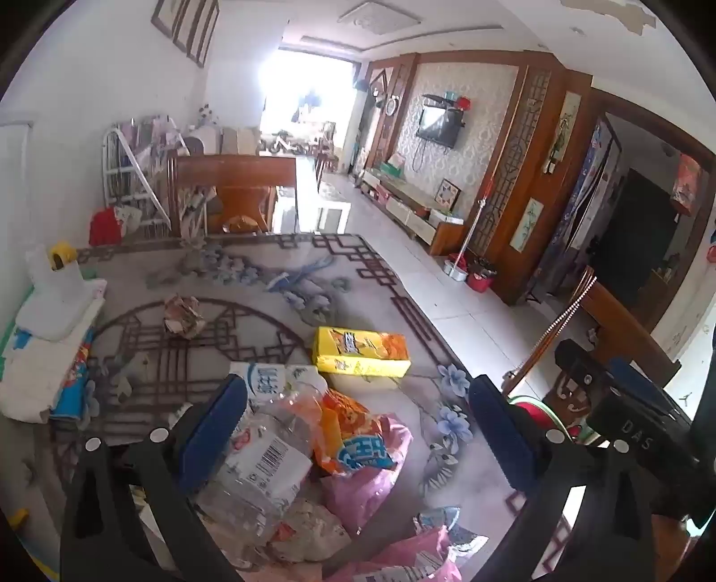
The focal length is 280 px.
By my estimate, the point at (555, 410) is 0.6 meters from the camera.
In the comparison between the point at (305, 142) and the point at (191, 450), the closer to the camera is the point at (191, 450).
The camera is separated from the point at (518, 256) by 2.1 meters.
